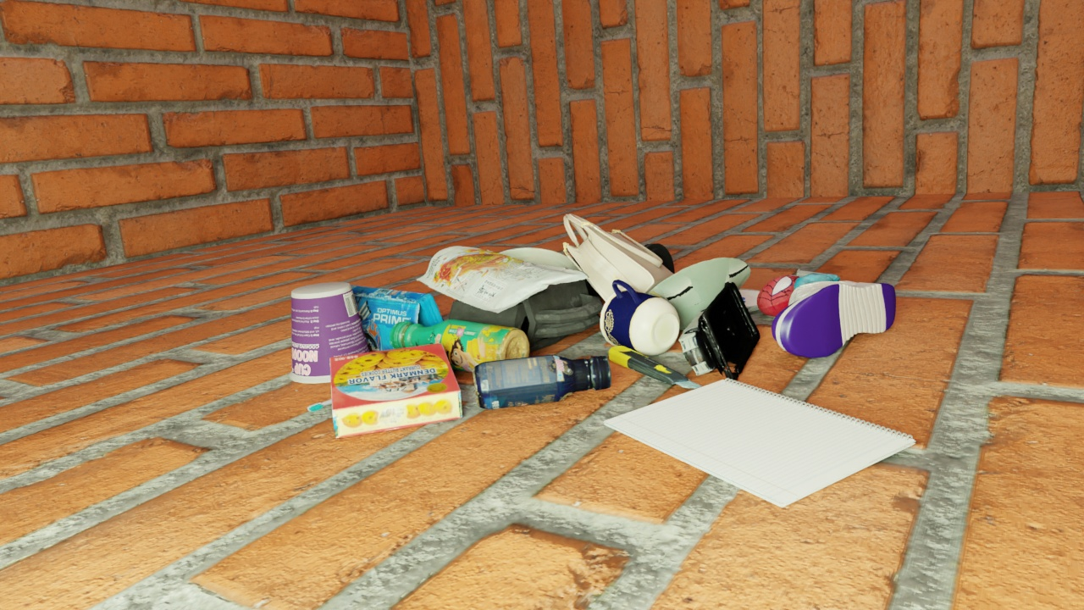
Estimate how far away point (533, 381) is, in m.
0.88
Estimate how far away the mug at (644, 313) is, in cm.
106.7
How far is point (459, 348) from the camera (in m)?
1.03
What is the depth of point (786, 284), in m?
1.16
